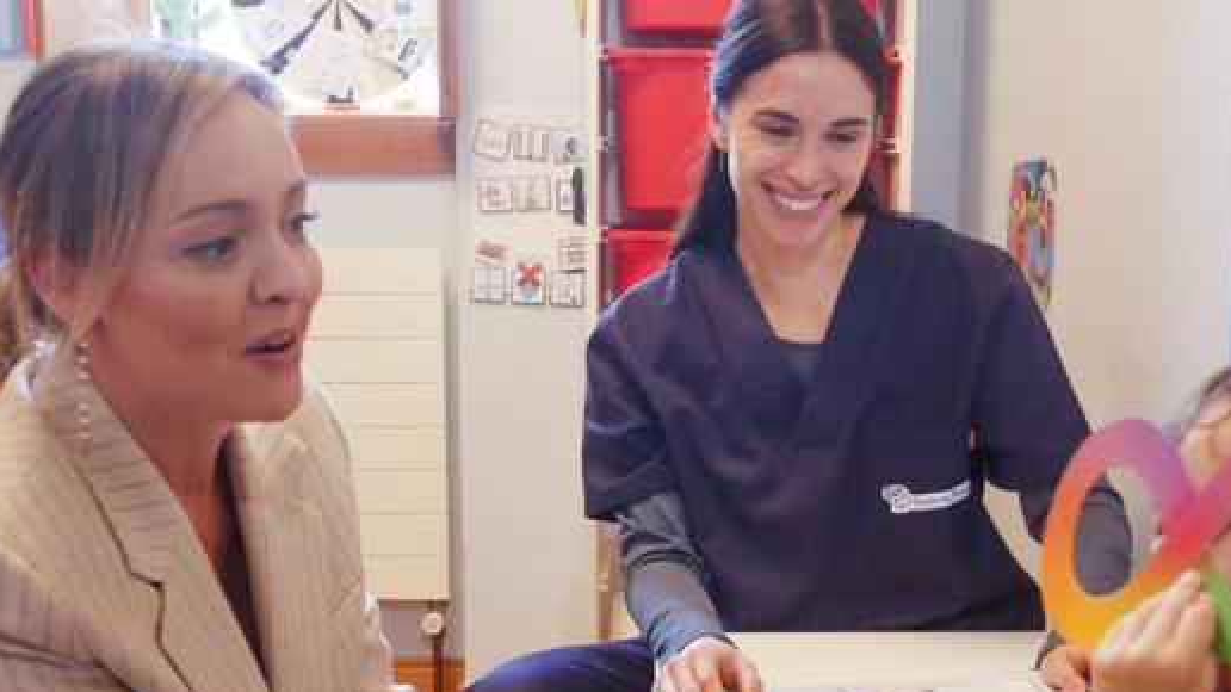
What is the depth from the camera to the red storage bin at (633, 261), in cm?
302.7
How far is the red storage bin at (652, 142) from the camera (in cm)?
295.1
